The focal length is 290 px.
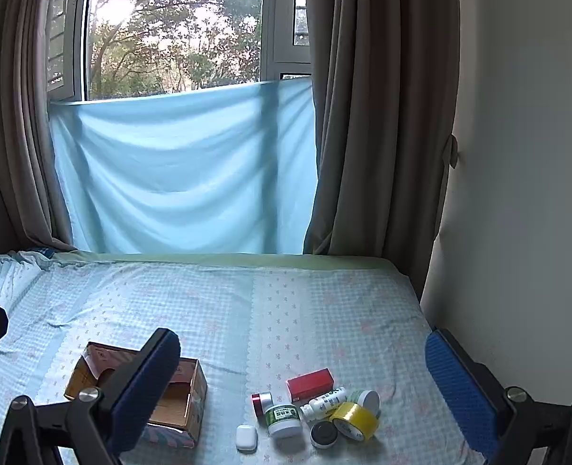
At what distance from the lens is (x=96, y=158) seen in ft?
3.557

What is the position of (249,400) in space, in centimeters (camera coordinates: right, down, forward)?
(-8.4, 36.9, 56.2)

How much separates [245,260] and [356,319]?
17.55 inches

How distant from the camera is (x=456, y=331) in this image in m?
0.801

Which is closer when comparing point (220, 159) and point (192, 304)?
point (192, 304)

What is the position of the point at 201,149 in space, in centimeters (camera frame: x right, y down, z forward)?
(-33.7, -33.0, 108.7)

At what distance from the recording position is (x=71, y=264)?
3.204ft

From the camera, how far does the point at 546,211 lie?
1.475ft

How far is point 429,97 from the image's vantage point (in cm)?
78.4

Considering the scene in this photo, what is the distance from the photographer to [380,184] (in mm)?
930

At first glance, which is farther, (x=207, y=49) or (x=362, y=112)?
(x=207, y=49)

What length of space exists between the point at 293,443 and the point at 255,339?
11.81 inches

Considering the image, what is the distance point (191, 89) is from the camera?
100.6 centimetres

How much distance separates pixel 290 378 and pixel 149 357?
1.980 feet

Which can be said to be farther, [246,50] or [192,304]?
[246,50]

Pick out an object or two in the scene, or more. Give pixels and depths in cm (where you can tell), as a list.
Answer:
- white bottle (323, 401): 51.6 cm
- wall (560, 209)
- yellow tape roll (355, 420): 43.4 cm
- green-labelled jar (283, 419): 46.9 cm
- red-capped jar (261, 402): 51.5 cm
- white earbud case (246, 437): 47.4 cm

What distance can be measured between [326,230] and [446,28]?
834mm

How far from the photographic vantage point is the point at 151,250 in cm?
129.6
